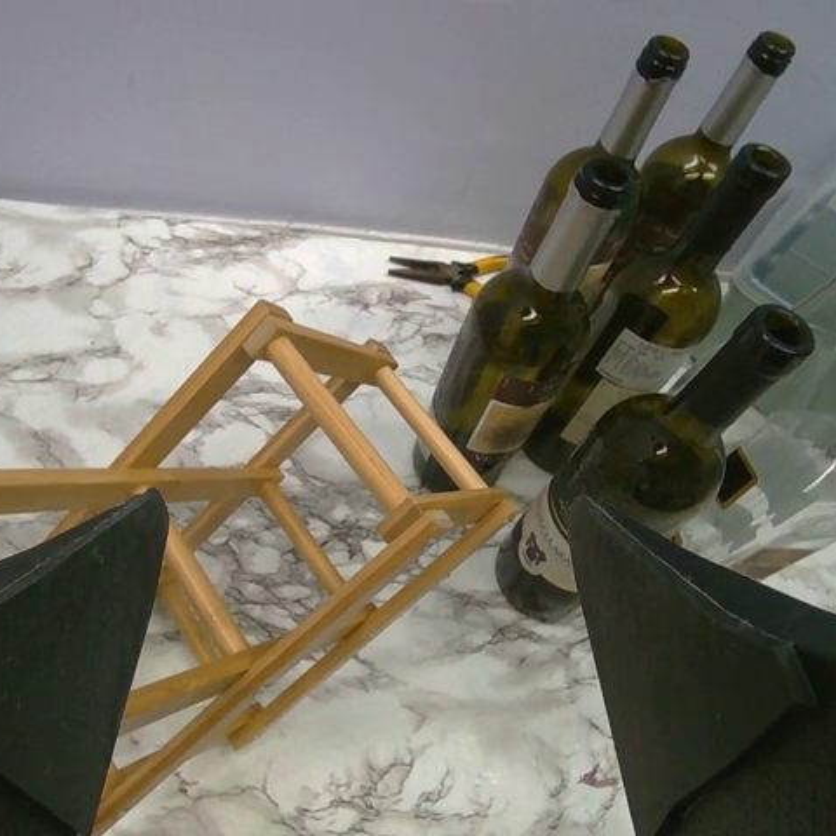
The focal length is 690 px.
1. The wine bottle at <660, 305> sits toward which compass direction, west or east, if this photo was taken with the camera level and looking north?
east
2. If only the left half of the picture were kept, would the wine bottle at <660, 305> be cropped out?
yes
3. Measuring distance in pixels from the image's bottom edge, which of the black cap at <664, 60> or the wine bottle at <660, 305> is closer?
the wine bottle
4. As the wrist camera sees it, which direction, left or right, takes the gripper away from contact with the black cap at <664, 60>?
left
